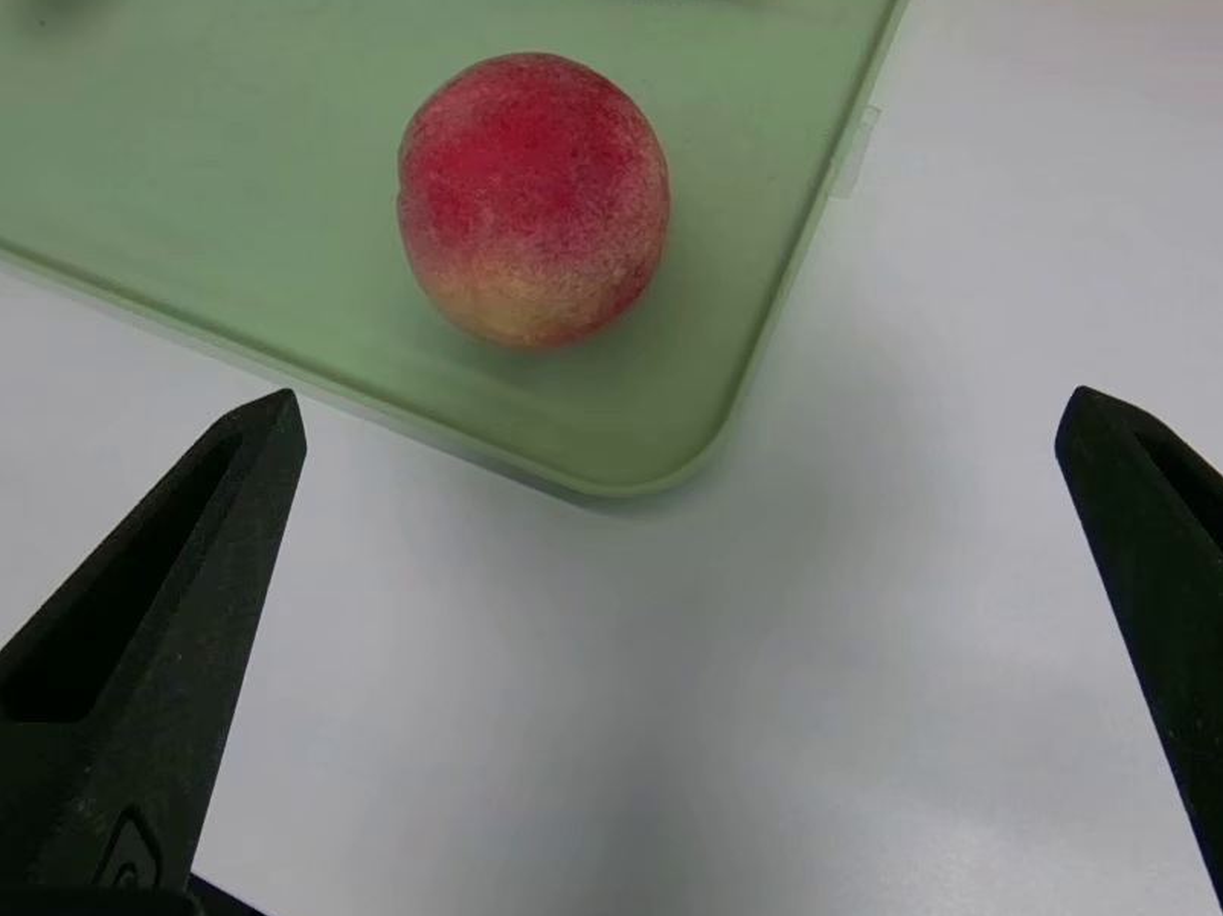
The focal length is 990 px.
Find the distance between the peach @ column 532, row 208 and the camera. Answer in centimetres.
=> 23.3 cm.
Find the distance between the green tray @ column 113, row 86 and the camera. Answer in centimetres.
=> 34.4 cm.
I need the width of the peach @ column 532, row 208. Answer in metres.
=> 0.068 m.
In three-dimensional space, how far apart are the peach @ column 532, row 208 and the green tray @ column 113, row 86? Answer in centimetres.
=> 20.3 cm.
